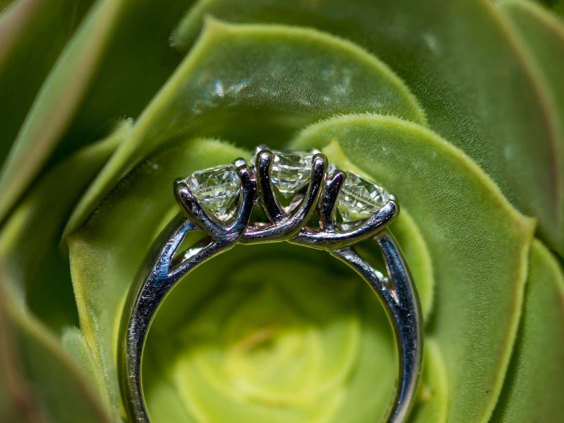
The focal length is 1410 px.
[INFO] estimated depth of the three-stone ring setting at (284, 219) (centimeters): 10
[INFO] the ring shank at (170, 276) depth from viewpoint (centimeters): 10
